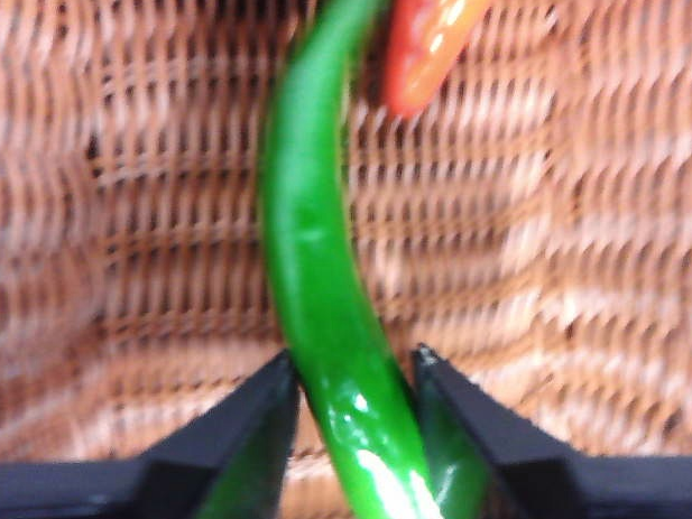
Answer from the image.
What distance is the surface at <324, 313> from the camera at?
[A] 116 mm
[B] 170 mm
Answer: A
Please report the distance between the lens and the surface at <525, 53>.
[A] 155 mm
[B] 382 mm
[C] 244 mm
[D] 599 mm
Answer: A
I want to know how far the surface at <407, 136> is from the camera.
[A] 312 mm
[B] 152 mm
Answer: B
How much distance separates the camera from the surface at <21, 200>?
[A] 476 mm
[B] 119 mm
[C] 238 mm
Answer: B
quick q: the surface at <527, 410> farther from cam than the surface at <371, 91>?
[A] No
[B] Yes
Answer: A
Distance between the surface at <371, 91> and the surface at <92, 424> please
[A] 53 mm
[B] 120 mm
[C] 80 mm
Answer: B
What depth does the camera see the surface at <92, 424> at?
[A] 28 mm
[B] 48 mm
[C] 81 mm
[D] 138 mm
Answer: D
